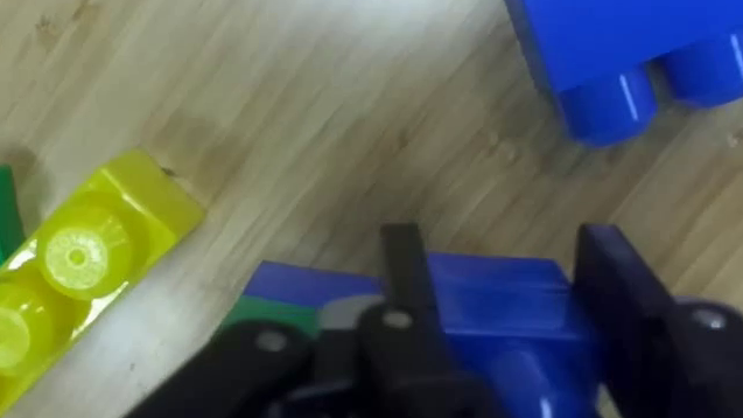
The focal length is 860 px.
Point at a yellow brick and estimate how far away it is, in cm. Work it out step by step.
Location: (126, 216)
Edges: (0, 268), (73, 343)
Span in pixels = sqrt((73 - 0)^2 + (343 - 268)^2) = 105 px
Real span: about 2.9 cm
Depth = focal length * real span / span in pixels = 860 * 2.9 / 105 = 23.8 cm
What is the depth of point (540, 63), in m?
0.237
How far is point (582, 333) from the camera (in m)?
0.151
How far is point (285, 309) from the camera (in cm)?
21.8
